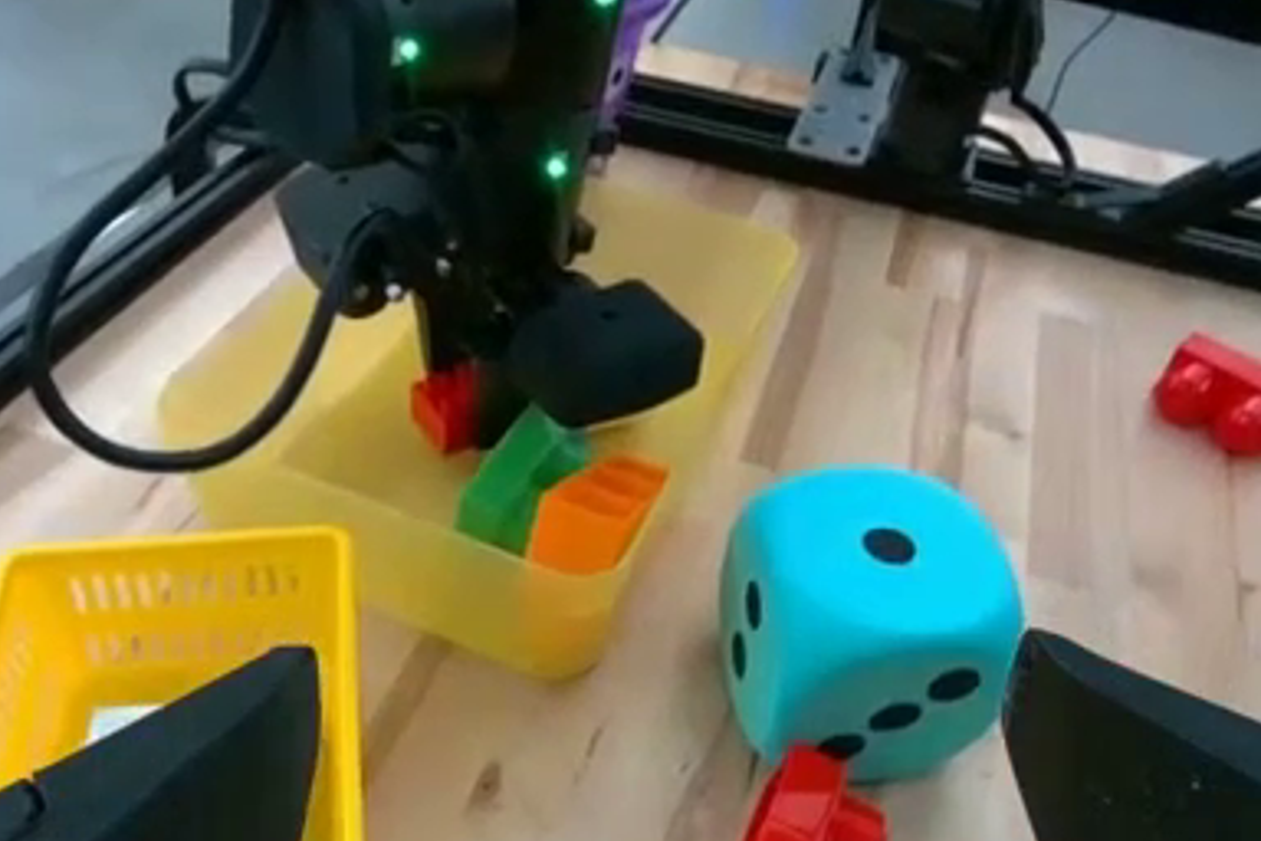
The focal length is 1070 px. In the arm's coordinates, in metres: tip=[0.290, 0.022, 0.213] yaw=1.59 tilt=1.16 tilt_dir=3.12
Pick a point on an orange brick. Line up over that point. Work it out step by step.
Orange brick: at (609, 507)
Spot straight below the gripper: below the picture
Gap right in the picture: about 0.017 m
Gap up in the picture: about 0.208 m
Picture right, in the arm's axes = (cos(yaw), sin(yaw)) = (cos(1.59), sin(1.59)) = (-0.019, 1.000)
Picture up, in the arm's axes = (-sin(yaw), cos(yaw)) = (-1.000, -0.019)
Move = gap right * picture right + gap up * picture up = 0.017 * (-0.019, 1.000) + 0.208 * (-1.000, -0.019) = (-0.208, 0.013) m
Goal = tip + move = (0.290, 0.022) + (-0.208, 0.013) = (0.082, 0.035) m
Distance to move = sqrt((-0.208)^2 + 0.013^2) = 0.208 m
Lined up before the move (within 0.02 m)? 0.208 >= 0.02, so no
